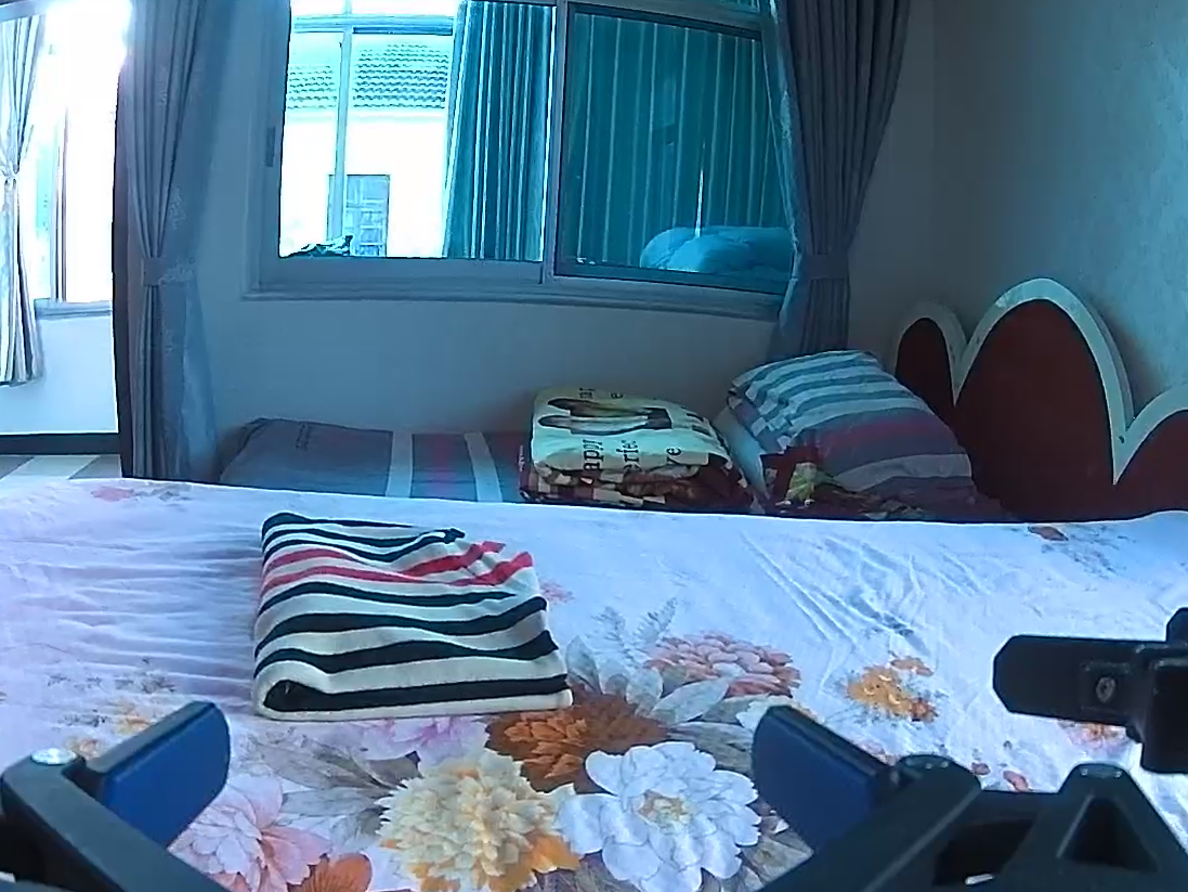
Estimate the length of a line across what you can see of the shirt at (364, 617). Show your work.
Actual size ≈ 13.7 cm
Opposite edges: (256, 617), (546, 617)
Size in the image = 546 − 256 = 290 px
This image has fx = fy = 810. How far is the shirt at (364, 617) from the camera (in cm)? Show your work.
Distance from the camera = focal length × actual size ÷ size in the image = 810 × 13.7 ÷ 290 = 38.3 cm
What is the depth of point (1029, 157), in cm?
166.6
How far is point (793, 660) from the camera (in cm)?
38.3
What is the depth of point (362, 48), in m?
2.098
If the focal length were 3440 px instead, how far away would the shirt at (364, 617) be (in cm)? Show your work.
Distance from the camera = focal length × actual size ÷ size in the image = 3440 × 13.7 ÷ 290 = 162.5 cm
